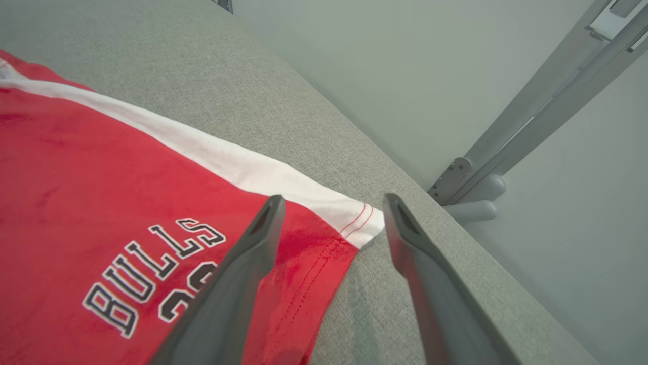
The surface at (352,338) sits 13.7 cm from the camera.
The range from the camera to the surface at (401,321) is 14.7 cm.
In this image, the depth of the surface at (195,81) is roughly 22.3 cm.
The camera is separated from the surface at (153,78) by 21.6 cm.
